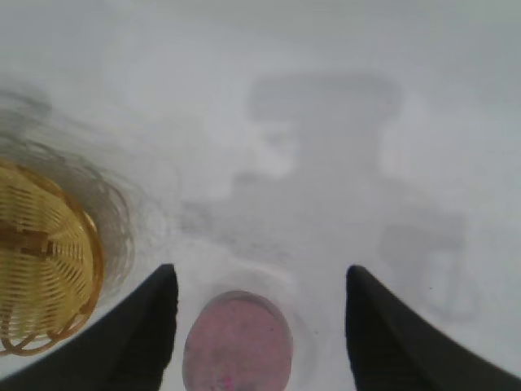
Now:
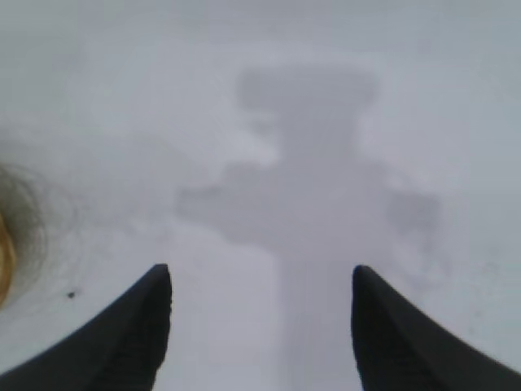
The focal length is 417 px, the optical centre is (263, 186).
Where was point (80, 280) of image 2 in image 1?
hidden
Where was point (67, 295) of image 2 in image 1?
hidden
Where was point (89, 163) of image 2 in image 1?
[192, 181]
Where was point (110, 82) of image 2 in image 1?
[231, 99]
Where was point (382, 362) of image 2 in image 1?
on the gripper
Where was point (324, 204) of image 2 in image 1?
[448, 271]
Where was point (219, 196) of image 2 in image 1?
[328, 241]
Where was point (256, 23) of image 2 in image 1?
[408, 59]
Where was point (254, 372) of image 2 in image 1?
out of view
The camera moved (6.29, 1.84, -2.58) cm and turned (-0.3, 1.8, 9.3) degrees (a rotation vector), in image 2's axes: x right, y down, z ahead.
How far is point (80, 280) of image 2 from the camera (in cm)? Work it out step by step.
Same point in image 1: hidden, so can't triangulate
Depth by eye ~ 28.4 cm
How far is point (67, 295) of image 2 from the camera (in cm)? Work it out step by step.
Same point in image 1: hidden, so can't triangulate
Depth by eye ~ 28.6 cm
